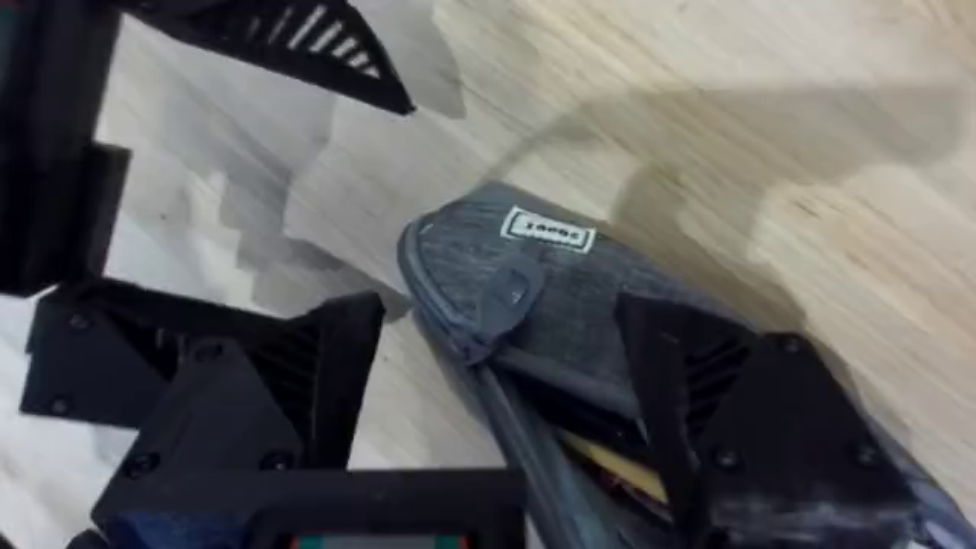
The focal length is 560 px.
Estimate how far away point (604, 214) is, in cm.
26.3
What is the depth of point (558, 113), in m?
0.262
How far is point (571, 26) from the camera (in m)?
0.255
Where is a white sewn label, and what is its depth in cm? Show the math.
Pixel: (526, 226)
Edge pixels: (505, 220), (590, 245)
Size in pixels = √((590 − 505)² + (245 − 220)²) = 89 px
Actual size ≈ 3.7 cm
Depth = focal length × actual size / size in pixels = 560 × 3.7 / 89 = 23.3 cm
